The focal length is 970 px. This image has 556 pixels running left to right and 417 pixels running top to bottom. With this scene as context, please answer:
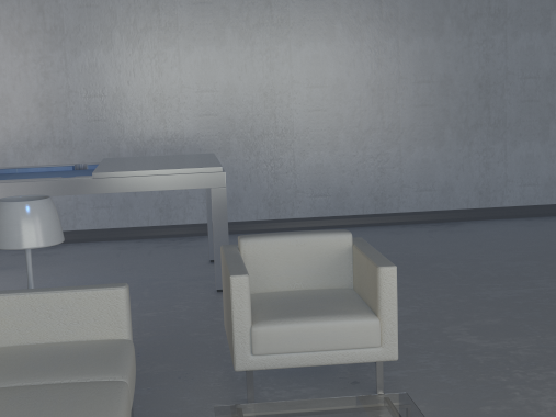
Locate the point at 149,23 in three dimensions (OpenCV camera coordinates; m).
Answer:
(-1.14, -1.63, 8.66)

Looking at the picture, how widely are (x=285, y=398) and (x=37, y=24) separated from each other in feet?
17.3

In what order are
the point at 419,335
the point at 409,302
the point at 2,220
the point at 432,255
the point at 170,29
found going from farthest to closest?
the point at 170,29 > the point at 432,255 > the point at 409,302 > the point at 419,335 > the point at 2,220

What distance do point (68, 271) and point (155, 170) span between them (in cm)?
153

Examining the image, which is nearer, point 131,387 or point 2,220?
point 131,387

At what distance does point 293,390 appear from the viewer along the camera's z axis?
4518mm

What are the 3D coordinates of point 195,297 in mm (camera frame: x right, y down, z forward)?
(-550, 598, 6472)

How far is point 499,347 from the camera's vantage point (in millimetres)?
5089

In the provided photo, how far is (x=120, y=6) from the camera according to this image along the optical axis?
339 inches

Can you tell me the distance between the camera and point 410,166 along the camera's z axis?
9096mm

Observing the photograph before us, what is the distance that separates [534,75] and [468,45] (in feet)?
2.26

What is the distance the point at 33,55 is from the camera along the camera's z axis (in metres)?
8.59

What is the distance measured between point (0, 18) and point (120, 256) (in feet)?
7.77

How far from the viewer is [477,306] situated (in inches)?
234

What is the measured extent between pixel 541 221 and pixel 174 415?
5670 millimetres

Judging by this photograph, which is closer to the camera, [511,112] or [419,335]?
[419,335]

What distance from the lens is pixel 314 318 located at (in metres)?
4.33

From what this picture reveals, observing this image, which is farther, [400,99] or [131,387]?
[400,99]

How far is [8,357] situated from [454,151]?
6.02 meters

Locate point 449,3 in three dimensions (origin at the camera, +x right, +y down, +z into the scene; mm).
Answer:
(1551, -1852, 8929)

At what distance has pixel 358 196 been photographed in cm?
908

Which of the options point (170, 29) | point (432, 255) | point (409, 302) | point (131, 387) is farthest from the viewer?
point (170, 29)

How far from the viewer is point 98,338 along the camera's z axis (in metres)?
4.15
